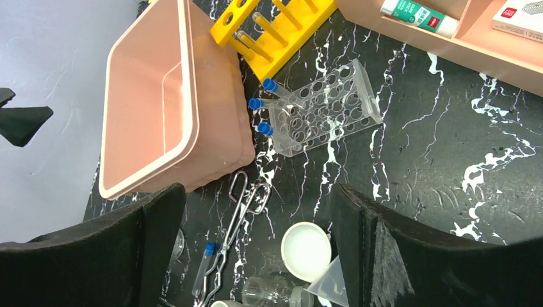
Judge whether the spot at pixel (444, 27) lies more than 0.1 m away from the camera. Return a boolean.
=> True
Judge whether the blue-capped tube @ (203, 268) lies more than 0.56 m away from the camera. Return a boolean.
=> False
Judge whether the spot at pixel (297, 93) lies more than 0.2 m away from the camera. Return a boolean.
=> True
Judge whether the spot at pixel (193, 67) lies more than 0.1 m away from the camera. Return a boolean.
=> True
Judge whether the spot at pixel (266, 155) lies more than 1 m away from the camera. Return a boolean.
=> False
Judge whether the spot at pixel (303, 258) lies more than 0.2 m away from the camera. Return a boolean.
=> True
